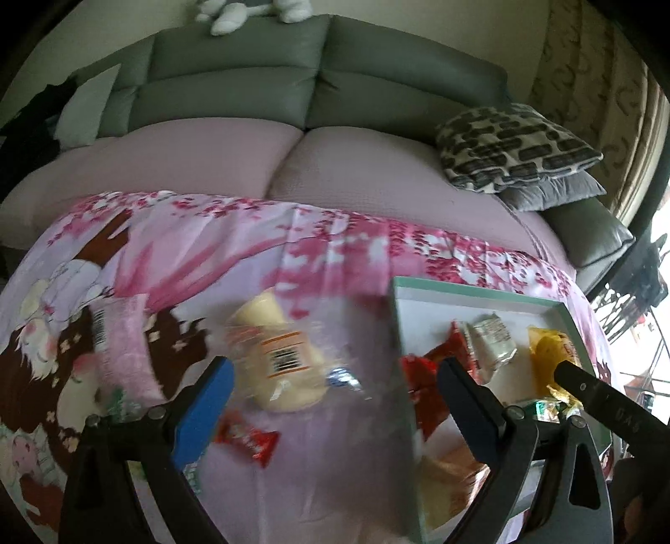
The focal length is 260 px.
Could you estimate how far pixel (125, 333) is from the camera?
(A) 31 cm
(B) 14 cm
B

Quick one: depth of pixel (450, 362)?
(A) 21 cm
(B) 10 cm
B

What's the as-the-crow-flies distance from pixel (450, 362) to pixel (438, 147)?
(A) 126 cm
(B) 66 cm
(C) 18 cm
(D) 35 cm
B

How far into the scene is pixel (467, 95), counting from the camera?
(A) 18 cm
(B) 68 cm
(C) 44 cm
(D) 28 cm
B

